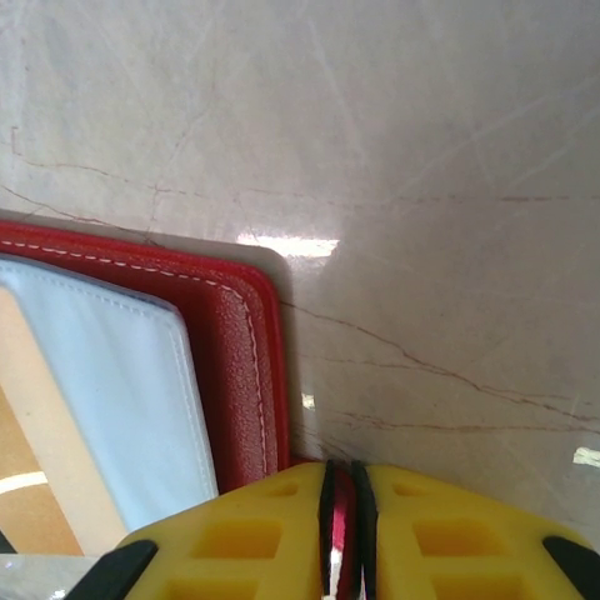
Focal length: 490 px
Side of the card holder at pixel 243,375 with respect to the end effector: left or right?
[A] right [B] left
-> [B]
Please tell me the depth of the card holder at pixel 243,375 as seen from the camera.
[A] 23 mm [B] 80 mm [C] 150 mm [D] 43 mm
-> [B]
